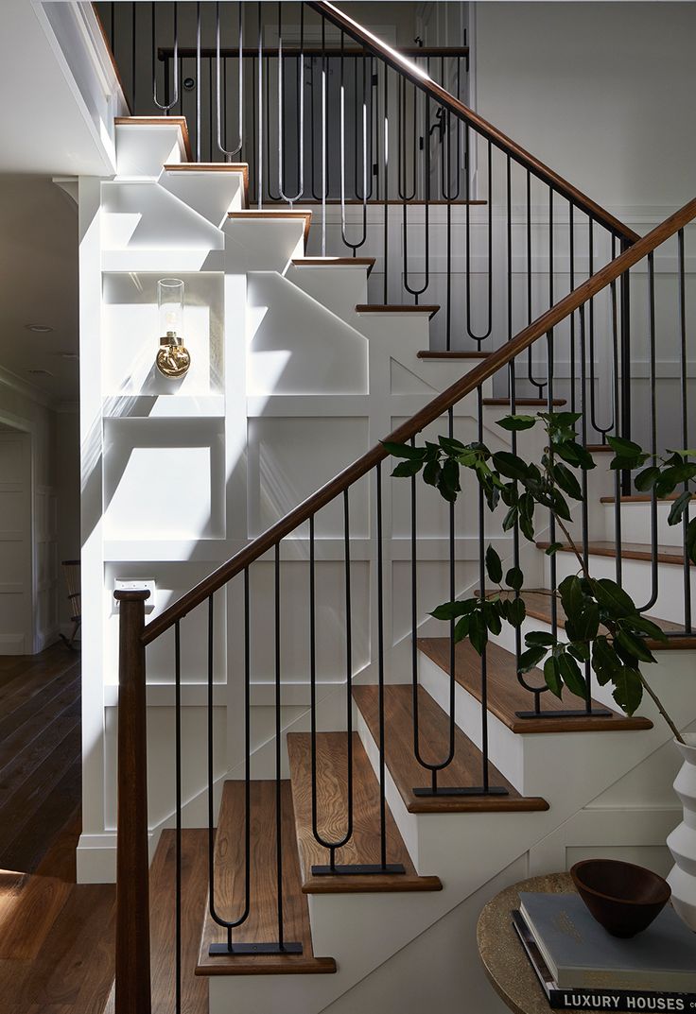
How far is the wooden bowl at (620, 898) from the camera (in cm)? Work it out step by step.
Opposite edges: (575, 889), (670, 889)
Actual span ≈ 20.4 cm
Span in the image = 670 - 575 = 95 px
Focal length ≈ 760 px
Depth = focal length * actual span / span in the image = 760 * 20.4 / 95 = 163.2 cm
